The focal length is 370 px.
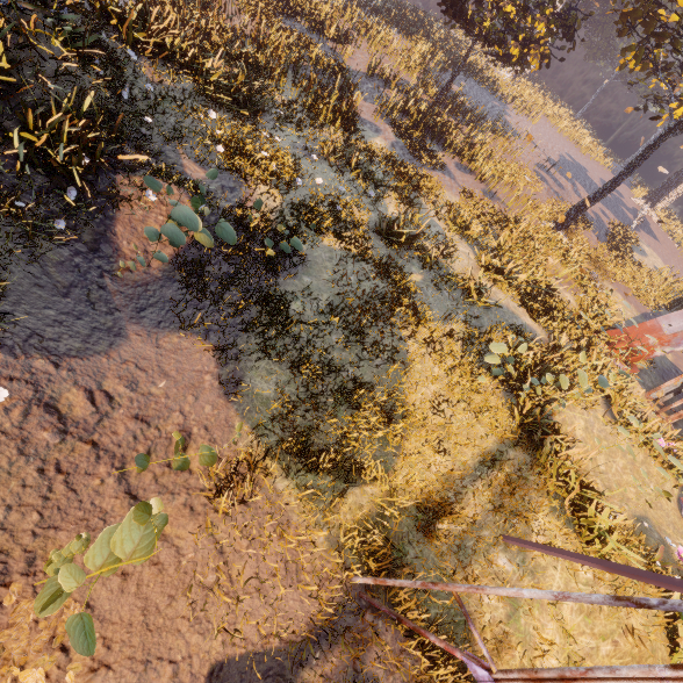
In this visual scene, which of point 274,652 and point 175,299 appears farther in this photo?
point 175,299

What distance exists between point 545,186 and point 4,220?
29293 millimetres

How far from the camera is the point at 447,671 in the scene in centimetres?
565

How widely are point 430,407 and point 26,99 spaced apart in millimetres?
10406

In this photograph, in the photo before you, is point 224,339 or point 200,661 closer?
point 200,661

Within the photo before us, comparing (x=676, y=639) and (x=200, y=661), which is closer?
(x=200, y=661)

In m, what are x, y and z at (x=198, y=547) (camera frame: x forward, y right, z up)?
(5.26, -2.01, -2.88)

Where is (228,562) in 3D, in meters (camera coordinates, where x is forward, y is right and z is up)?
(5.37, -1.62, -3.15)

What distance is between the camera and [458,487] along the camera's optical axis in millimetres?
8388

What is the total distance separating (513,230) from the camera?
60.9 feet

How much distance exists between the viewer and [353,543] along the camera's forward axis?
6.40 m

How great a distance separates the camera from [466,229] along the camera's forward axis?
1700 cm

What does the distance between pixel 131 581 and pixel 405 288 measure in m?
9.38

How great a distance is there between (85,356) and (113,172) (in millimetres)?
4475

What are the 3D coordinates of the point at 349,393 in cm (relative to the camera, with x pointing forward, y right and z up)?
(891, 18, -123)

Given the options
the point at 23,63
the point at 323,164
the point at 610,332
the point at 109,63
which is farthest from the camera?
the point at 610,332

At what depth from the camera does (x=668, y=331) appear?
15610 mm

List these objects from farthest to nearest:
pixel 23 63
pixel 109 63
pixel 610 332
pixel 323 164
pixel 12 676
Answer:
pixel 610 332 > pixel 323 164 > pixel 109 63 > pixel 23 63 > pixel 12 676

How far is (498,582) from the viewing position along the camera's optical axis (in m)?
7.20

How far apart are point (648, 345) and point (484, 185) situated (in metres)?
12.2

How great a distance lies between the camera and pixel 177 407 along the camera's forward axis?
6.95 m

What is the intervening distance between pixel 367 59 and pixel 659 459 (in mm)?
27646

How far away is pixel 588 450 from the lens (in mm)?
11462
